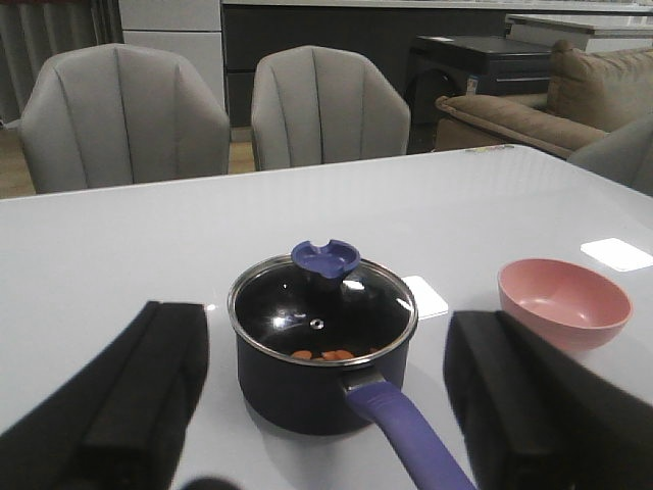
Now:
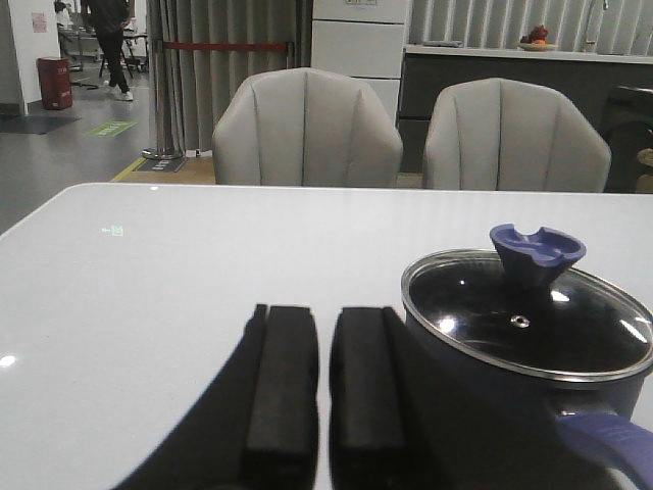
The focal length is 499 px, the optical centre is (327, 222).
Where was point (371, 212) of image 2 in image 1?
[204, 205]
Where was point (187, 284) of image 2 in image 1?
[22, 321]
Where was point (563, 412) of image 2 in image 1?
[349, 388]
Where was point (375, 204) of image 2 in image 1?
[207, 195]
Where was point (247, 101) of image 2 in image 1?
[52, 87]
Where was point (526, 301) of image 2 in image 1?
[323, 302]
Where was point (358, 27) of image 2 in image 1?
out of view
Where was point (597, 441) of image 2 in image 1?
[366, 409]
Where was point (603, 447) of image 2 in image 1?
[370, 413]
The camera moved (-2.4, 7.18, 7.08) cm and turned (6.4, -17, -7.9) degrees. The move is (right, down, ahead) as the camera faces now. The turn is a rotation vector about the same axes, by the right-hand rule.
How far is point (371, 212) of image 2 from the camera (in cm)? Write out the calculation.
Match in image 1: (204, 205)
Lens distortion: small
Without the rotation = (204, 205) rotated by (-6.4, 17, 7.9) degrees = (354, 255)
Disparity in y = 255 − 212 = 43 px
Pixels from centre = 255 − 222 = 33 px
Depth = (focal length × move down − pixels from centre × move ahead) / disparity = (499 × 7.18 − 33 × 7.08) / 43 = (3582.82 − 233.64) / 43 = 3349.18 / 43 = 77.9 cm
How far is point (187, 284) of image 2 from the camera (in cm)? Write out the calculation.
Match in image 1: (22, 321)
Lens distortion: small
Without the rotation = (22, 321) rotated by (-6.4, 17, 7.9) degrees = (181, 335)
Disparity in y = 335 − 284 = 51 px
Pixels from centre = 335 − 222 = 113 px
Depth = (focal length × move down − pixels from centre × move ahead) / disparity = (499 × 7.18 − 113 × 7.08) / 51 = (3582.82 − 800.04) / 51 = 2782.78 / 51 = 54.6 cm
